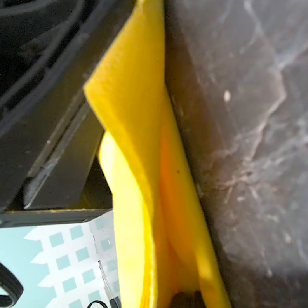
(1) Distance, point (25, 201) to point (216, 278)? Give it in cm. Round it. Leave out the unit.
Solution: 7
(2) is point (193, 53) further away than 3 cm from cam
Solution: Yes
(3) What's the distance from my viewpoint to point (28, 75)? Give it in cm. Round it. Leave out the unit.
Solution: 7
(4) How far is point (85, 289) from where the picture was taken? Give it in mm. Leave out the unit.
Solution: 744
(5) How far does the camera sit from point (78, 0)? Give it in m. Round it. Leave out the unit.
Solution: 0.07
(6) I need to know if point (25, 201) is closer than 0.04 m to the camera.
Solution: No
